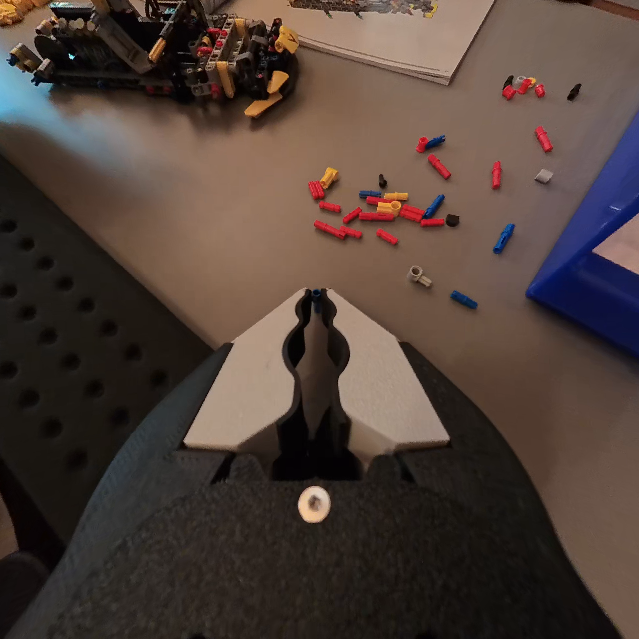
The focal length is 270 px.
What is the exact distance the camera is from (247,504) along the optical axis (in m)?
0.05

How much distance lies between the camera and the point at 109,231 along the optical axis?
194mm

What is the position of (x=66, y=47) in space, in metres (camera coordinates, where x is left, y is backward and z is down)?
(0.225, -0.239, -0.242)

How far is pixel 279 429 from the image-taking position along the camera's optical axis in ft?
0.23

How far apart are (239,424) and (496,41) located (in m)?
0.40

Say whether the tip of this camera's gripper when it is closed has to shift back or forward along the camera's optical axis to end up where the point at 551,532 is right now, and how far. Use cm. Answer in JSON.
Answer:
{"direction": "back", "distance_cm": 10.3}

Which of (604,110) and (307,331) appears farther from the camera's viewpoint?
(604,110)

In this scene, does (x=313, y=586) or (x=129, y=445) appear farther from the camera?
(x=129, y=445)

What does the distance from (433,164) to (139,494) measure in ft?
0.81

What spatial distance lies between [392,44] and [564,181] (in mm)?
208

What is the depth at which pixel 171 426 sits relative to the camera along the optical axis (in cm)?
6.8

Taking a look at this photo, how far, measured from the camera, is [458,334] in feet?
0.53

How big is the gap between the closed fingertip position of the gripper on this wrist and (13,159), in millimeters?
289

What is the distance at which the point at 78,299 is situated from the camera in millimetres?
154

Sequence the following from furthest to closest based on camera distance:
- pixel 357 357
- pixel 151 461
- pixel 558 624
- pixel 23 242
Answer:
pixel 23 242 > pixel 357 357 > pixel 151 461 > pixel 558 624

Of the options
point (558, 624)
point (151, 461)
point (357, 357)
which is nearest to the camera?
point (558, 624)

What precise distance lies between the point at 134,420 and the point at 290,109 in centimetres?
26.3

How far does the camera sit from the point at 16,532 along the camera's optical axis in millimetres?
190

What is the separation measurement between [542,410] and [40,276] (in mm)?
295

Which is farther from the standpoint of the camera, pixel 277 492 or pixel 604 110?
pixel 604 110

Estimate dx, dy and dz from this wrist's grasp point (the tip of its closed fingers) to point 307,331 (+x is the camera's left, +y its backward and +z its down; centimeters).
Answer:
(0.7, -1.1, 2.3)

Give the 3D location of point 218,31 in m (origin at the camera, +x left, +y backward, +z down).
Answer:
(0.088, -0.233, -0.251)

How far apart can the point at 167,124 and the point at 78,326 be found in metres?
0.19

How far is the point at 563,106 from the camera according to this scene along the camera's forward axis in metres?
0.23

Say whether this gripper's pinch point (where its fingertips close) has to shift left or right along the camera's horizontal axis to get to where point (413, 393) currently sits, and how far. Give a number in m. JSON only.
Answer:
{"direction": "right", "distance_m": 0.028}

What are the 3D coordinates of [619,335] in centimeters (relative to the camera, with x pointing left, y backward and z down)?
(-14.1, -12.6, 0.7)

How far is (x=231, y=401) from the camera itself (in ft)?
0.24
